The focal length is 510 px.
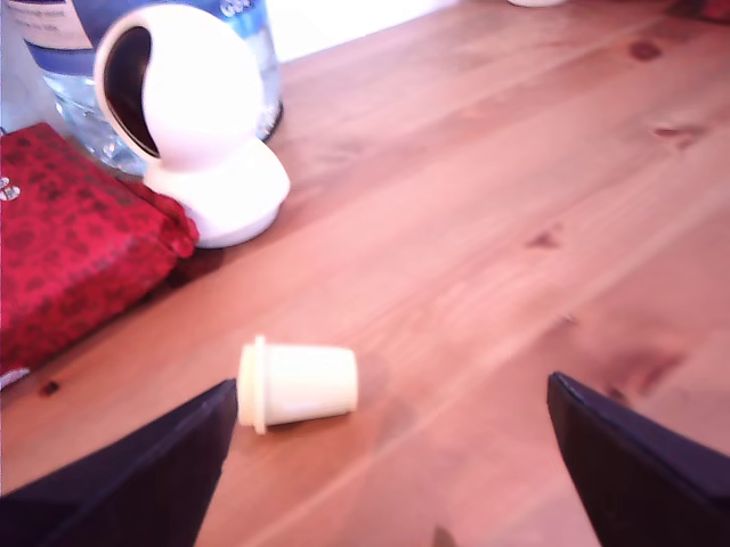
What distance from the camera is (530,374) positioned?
21.7 cm

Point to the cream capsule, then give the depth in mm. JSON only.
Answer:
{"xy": [298, 384], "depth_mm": 195}

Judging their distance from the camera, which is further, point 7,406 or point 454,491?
point 7,406

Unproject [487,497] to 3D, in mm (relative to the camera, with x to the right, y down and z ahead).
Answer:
(42, 78, 183)

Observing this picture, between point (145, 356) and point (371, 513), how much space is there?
0.429 feet

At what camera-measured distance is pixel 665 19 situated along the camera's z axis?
485 millimetres

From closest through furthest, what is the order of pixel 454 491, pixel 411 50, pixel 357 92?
pixel 454 491, pixel 357 92, pixel 411 50

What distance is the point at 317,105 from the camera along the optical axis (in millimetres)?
417

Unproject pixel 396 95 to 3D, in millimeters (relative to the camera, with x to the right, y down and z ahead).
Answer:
(23, -149, 419)

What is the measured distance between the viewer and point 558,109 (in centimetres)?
37.8

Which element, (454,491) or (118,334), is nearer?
(454,491)

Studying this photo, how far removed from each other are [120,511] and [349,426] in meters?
0.131

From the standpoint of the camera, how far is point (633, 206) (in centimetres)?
29.1

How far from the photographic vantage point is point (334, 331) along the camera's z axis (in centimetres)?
24.4

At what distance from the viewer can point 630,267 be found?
0.258 metres

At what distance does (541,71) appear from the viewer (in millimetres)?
427

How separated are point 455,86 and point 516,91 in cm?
4.9

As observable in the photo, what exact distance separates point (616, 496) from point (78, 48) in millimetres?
321
